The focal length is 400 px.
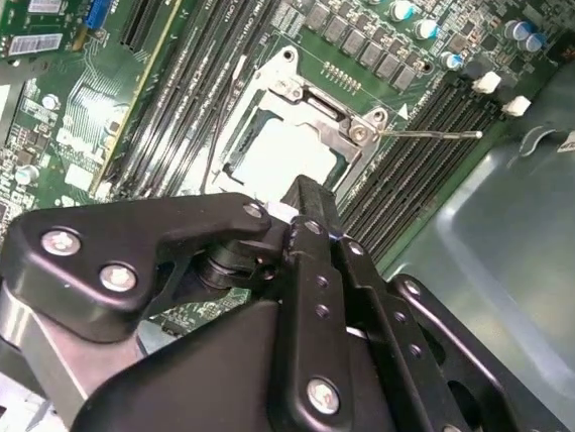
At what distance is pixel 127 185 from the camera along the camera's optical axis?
8.61 inches

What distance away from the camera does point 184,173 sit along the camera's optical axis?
0.730 ft

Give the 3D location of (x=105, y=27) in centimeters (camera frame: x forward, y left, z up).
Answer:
(19.2, 8.8, 9.1)

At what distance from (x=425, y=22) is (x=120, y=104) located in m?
0.156

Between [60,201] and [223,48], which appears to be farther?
[60,201]

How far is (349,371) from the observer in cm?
7.0

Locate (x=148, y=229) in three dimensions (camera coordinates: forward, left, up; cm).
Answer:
(8.4, 2.9, -0.3)

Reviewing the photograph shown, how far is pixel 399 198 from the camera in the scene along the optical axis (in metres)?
0.229

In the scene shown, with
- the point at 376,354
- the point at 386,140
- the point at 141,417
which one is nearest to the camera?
the point at 141,417

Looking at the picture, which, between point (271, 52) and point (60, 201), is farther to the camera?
point (60, 201)

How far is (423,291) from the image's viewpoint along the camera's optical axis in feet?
0.390

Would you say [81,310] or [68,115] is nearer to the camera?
[81,310]

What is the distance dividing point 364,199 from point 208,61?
112mm

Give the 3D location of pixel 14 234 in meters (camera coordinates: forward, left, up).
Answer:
(0.066, 0.046, -0.003)

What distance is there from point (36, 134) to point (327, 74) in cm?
15.8

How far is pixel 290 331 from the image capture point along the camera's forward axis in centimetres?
7.4

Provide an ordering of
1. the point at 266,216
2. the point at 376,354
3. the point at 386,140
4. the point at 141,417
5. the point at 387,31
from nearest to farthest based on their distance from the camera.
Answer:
1. the point at 141,417
2. the point at 376,354
3. the point at 266,216
4. the point at 387,31
5. the point at 386,140

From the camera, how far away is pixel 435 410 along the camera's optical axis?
7.0 cm

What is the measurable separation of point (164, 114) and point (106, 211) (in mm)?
138

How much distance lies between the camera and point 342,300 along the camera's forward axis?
0.296 ft

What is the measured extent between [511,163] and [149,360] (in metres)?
0.209

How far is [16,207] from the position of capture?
0.758 ft

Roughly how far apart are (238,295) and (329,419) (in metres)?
0.209
